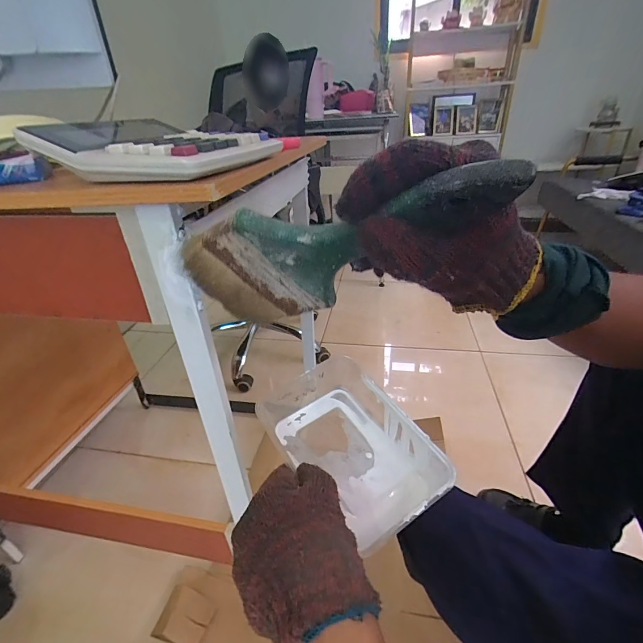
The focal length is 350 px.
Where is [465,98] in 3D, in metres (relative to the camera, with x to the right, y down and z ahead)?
(0.867, -1.346, 2.122)

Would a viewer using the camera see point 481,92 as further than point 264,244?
Yes

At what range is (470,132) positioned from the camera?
2.33 meters

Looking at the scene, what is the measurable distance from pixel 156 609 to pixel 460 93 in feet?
8.66

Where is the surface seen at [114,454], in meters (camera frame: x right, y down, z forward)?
(-0.579, 0.371, 0.983)

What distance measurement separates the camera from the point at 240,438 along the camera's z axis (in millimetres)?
1047

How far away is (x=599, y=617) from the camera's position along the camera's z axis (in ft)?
1.16

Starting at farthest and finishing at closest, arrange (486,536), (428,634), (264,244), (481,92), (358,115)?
(481,92) → (358,115) → (428,634) → (486,536) → (264,244)

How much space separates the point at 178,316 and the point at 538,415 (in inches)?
40.54

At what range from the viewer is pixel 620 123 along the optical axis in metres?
2.00

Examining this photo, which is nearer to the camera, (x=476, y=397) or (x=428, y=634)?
(x=428, y=634)

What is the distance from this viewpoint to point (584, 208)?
1514 mm

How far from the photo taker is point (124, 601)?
0.67m

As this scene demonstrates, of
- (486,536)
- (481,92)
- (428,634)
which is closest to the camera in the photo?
(486,536)

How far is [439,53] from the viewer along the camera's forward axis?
1.87m

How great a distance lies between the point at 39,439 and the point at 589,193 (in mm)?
2161

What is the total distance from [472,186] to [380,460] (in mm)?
283

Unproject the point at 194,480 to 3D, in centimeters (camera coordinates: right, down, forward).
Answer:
(-32.4, 40.7, 90.0)

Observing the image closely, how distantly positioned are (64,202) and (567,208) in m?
1.88

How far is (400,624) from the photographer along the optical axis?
63.3 cm

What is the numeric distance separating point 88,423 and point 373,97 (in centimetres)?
197.3

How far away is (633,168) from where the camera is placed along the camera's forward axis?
6.127 feet

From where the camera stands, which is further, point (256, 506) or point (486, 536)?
point (486, 536)
